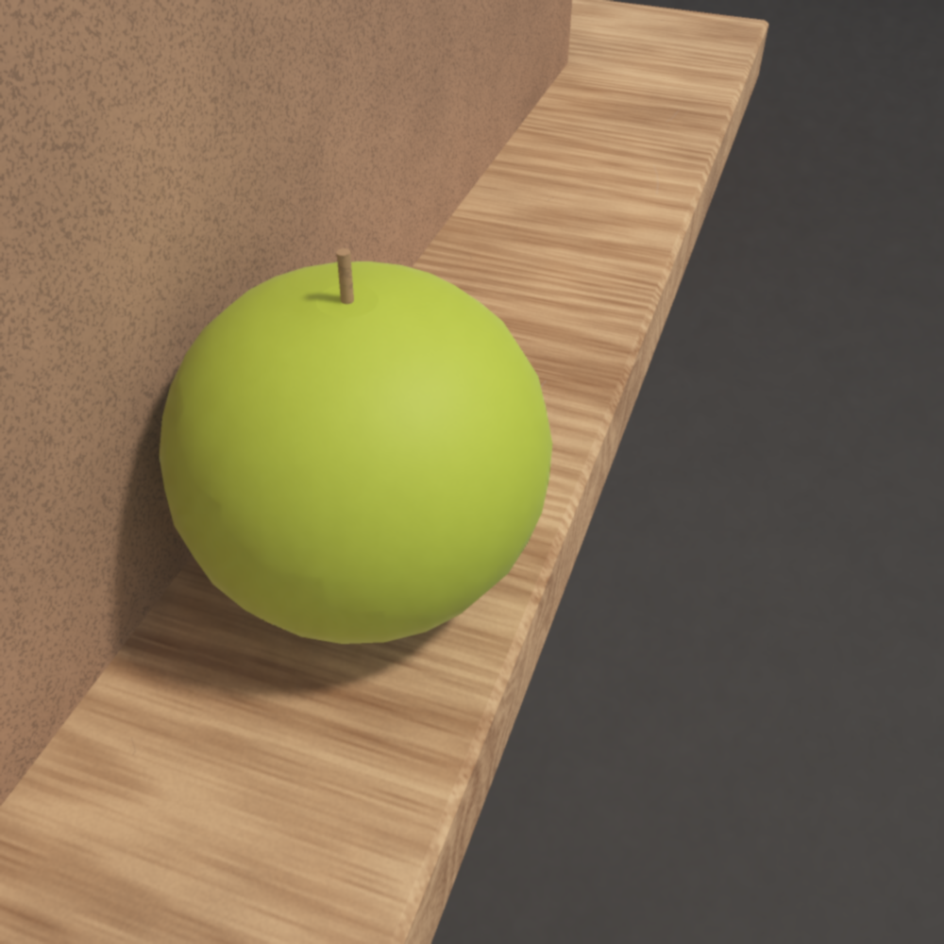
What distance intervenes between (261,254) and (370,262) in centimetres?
4.2

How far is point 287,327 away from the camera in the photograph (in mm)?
186

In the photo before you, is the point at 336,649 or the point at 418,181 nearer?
the point at 336,649

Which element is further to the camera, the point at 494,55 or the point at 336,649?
the point at 494,55

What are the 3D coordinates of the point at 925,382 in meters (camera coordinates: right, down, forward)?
(0.644, -0.127, 1.460)

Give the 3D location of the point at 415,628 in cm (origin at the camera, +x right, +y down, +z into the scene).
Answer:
(-1.1, 3.1, 20.1)

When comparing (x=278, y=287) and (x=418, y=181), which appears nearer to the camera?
(x=278, y=287)

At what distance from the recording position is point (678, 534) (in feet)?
4.040

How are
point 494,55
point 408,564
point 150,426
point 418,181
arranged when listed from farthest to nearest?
point 494,55 → point 418,181 → point 150,426 → point 408,564

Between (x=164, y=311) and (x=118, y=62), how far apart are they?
4.9 centimetres

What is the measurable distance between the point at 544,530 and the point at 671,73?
11.77 inches

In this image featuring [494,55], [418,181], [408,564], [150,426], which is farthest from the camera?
[494,55]

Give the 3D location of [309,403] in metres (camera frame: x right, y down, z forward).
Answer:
(-0.028, -0.012, 0.177)

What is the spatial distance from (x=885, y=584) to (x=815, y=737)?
0.242m

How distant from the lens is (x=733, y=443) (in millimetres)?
1357

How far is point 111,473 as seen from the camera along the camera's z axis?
0.203 meters

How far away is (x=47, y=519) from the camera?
18.7 cm

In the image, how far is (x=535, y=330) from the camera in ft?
1.026

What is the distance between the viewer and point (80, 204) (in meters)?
0.176

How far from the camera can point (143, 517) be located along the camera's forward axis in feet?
0.717

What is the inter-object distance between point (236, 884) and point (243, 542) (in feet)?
0.200

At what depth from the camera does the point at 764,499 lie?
1.278m

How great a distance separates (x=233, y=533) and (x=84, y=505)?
0.035m
